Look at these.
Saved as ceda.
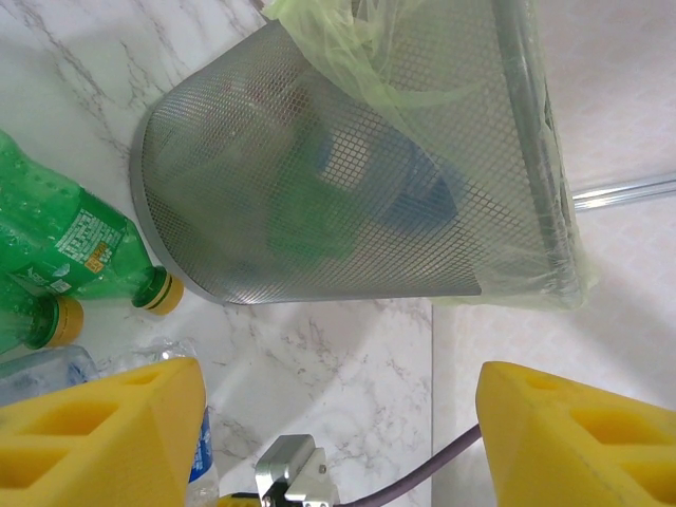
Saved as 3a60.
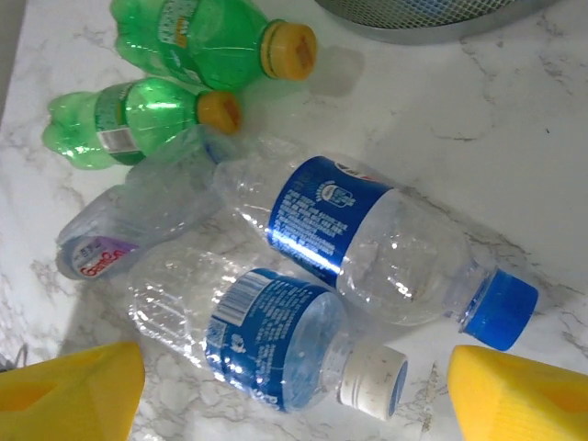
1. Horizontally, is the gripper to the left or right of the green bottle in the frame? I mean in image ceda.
right
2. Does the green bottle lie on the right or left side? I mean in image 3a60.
left
